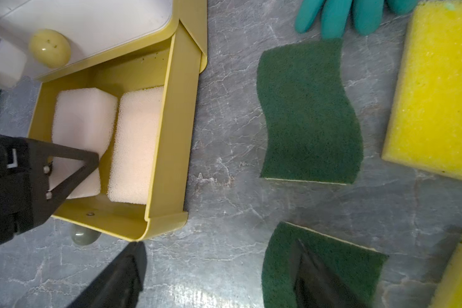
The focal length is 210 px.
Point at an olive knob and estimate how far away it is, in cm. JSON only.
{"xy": [84, 235], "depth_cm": 21.0}
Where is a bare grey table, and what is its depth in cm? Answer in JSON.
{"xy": [222, 180], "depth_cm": 20.6}
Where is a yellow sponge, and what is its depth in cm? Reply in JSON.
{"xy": [460, 89], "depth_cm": 13.9}
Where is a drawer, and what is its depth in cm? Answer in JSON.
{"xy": [173, 134], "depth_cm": 19.3}
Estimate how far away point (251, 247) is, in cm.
18.1
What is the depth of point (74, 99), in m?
0.238
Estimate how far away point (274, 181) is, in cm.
18.7
